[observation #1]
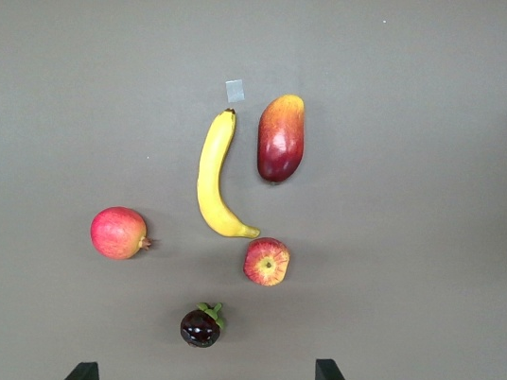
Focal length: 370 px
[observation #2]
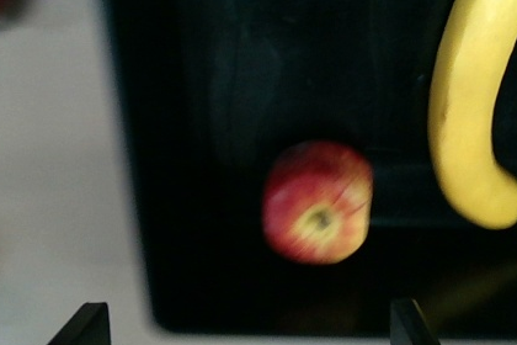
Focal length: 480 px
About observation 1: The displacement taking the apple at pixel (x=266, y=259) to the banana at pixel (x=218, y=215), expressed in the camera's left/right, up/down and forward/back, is 6.8 cm to the left, 6.2 cm up and 2.0 cm forward.
